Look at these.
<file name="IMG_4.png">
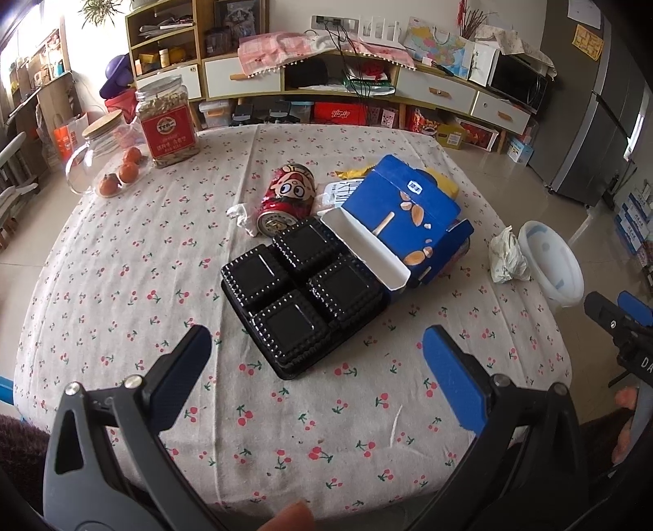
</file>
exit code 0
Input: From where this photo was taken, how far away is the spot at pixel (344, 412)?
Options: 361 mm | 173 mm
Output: 173 mm
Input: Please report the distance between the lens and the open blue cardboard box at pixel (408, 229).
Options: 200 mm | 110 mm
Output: 200 mm
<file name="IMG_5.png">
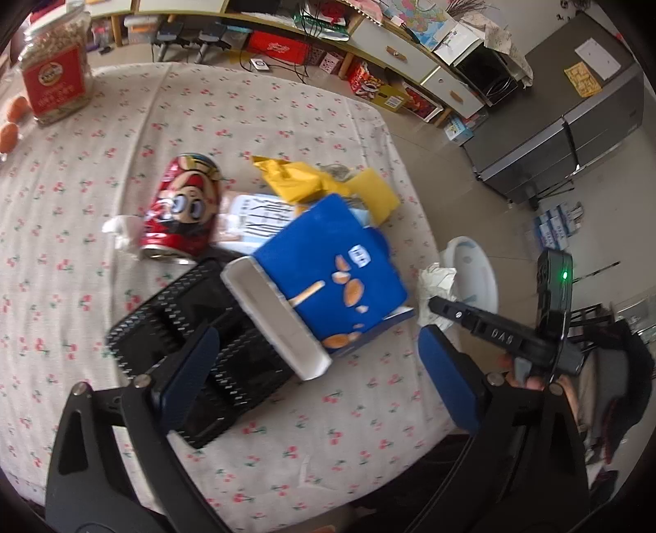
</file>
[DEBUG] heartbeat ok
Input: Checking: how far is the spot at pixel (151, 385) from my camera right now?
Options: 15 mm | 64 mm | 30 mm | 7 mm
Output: 64 mm
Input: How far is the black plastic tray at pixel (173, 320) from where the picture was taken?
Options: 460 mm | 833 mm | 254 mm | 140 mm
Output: 140 mm
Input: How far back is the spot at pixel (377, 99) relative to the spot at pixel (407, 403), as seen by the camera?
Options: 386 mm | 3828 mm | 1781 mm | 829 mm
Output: 829 mm
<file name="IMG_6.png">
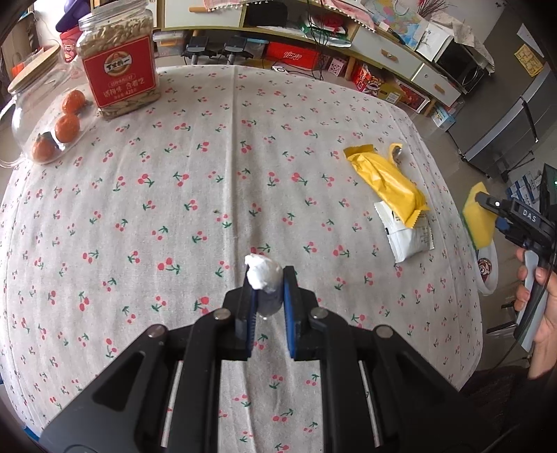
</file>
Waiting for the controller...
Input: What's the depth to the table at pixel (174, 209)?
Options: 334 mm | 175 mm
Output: 175 mm
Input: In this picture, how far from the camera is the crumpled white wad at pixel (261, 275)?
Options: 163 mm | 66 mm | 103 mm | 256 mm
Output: 103 mm
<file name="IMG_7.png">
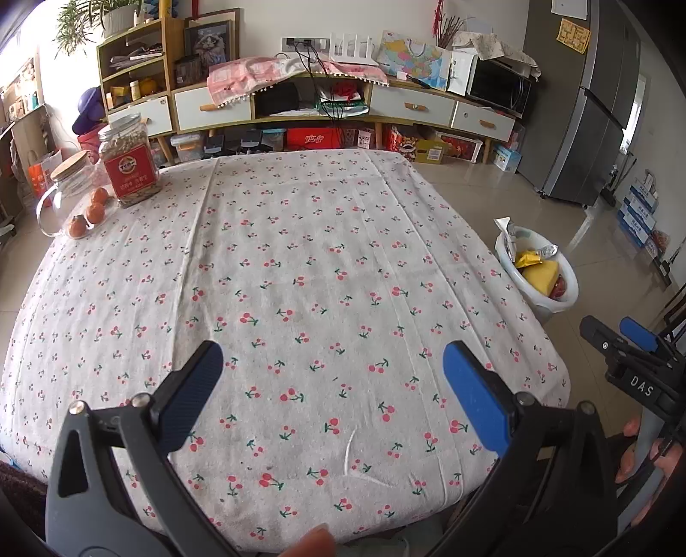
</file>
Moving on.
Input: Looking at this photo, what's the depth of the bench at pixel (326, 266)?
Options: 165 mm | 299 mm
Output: 299 mm
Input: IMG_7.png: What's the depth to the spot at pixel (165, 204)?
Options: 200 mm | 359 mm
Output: 359 mm
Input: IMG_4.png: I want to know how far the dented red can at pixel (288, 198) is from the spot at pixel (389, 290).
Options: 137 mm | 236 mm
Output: 137 mm
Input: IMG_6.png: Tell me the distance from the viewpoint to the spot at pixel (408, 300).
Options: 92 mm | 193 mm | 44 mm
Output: 193 mm
